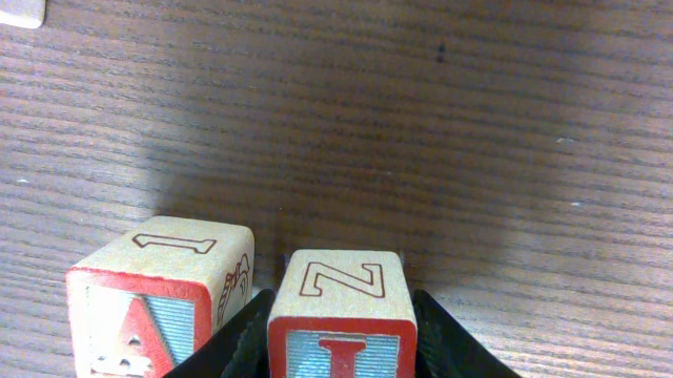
Where's the cube seen at (x=160, y=288) relative to the claw, left or right?
left
Homework: given the wrist camera view, must the robot's hand move up or down to point directly at the cube seen at (x=160, y=288)?
up
